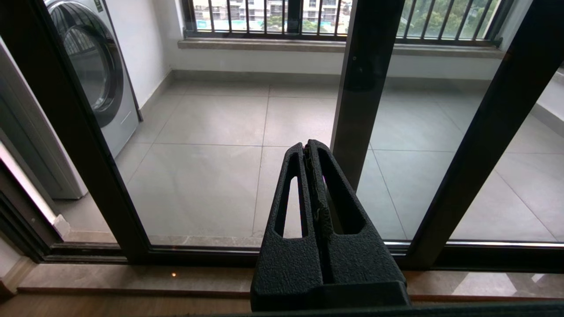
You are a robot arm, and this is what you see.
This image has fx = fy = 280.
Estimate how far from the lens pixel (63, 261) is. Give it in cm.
92.4 cm
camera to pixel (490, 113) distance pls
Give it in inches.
22.5 in
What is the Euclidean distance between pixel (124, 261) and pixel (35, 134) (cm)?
50.7 cm
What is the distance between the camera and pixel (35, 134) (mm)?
907 mm
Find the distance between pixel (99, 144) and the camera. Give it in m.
0.624 m
